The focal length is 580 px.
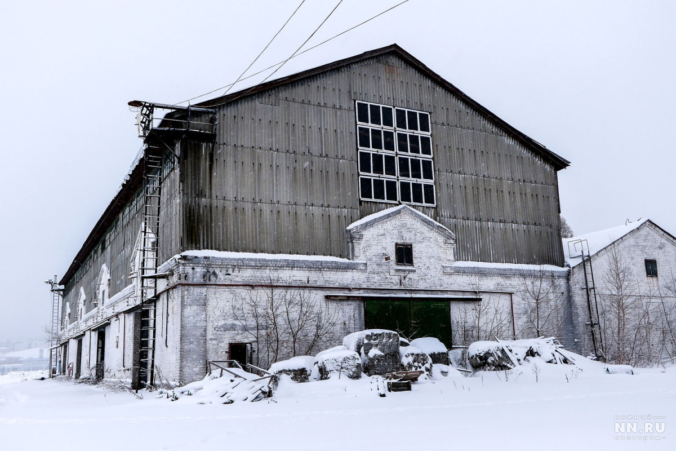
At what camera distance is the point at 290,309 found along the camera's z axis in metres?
17.3

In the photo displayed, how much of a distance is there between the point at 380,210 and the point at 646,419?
452 inches

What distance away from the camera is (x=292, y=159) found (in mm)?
18500

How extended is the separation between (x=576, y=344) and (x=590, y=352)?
66cm

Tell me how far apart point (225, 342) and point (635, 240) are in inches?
660

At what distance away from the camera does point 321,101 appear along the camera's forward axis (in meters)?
19.4

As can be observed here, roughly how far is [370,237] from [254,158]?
4509 mm

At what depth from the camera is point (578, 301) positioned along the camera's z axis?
21.6 metres

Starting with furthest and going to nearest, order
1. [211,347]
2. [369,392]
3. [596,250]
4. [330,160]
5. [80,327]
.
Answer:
[80,327]
[596,250]
[330,160]
[211,347]
[369,392]

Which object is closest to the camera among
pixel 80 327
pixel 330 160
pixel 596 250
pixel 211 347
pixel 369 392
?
pixel 369 392

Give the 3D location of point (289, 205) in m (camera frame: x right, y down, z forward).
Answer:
(-1.53, -0.63, 18.08)

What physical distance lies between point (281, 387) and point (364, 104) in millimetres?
10486

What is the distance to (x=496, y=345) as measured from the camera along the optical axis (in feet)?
55.3

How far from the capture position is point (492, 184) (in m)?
21.6

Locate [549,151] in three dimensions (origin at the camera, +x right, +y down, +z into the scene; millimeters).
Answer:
(8309, -2888, 22672)

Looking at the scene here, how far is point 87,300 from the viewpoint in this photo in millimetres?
34844

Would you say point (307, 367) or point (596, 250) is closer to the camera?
point (307, 367)

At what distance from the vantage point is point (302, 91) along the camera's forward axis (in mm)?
19172

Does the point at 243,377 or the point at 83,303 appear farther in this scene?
the point at 83,303

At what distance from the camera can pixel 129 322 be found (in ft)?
72.6

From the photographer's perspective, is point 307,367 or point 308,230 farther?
point 308,230

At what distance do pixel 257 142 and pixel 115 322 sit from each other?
38.7ft

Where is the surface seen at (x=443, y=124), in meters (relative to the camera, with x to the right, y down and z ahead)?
(3.91, -3.74, 21.34)
